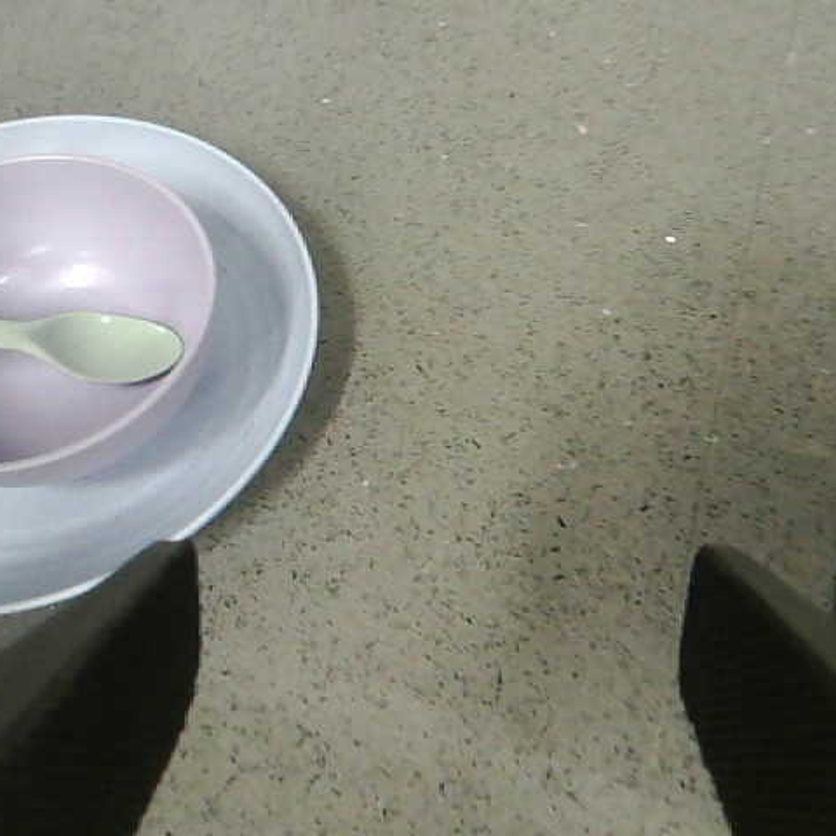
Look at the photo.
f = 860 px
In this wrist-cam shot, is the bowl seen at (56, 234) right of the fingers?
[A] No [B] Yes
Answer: [A]
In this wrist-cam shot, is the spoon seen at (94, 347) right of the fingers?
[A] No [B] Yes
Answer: [A]
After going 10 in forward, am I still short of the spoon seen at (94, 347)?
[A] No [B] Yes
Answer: [A]
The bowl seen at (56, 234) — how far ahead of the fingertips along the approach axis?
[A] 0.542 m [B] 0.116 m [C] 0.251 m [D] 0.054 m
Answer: [C]
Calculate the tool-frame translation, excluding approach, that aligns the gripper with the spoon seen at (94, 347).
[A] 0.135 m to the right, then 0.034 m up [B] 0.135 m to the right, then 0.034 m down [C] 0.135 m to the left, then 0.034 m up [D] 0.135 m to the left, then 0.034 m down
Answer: [D]
